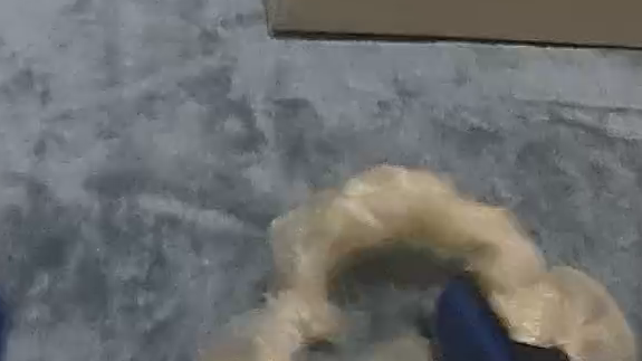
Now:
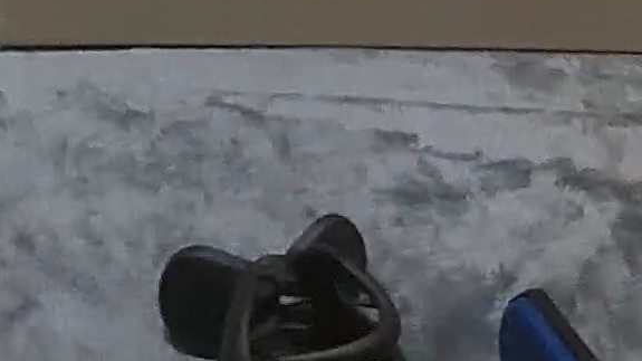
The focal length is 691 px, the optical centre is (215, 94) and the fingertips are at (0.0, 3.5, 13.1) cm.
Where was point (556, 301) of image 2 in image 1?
out of view
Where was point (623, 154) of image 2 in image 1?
out of view
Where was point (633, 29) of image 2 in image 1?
out of view
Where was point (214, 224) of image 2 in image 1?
[602, 273]
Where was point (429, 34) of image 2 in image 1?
out of view
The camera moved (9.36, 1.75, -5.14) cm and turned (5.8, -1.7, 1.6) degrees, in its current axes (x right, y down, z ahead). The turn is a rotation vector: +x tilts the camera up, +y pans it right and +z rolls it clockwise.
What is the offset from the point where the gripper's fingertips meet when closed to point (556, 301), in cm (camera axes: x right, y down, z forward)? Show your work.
Match in image 1: out of view, so can't triangulate
Depth ~ 16.0 cm
Right of the camera ~ 9.0 cm
Down from the camera ~ 5.4 cm
From the fingertips = (right, down, depth) - fingertips = (9.0, 5.4, 16.0) - (0.0, 3.5, 13.1) = (9.0, 1.9, 2.9) cm
Would the fingertips close on that exact spot? no
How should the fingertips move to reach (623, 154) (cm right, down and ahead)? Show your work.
Match in image 1: out of view, so can't triangulate
Depth ~ 20.1 cm
Right of the camera ~ 13.6 cm
Down from the camera ~ 2.0 cm
From the fingertips = (right, down, depth) - fingertips = (13.6, 2.0, 20.1) - (0.0, 3.5, 13.1) = (13.6, -1.5, 7.0) cm
Would the fingertips close on that exact spot? no
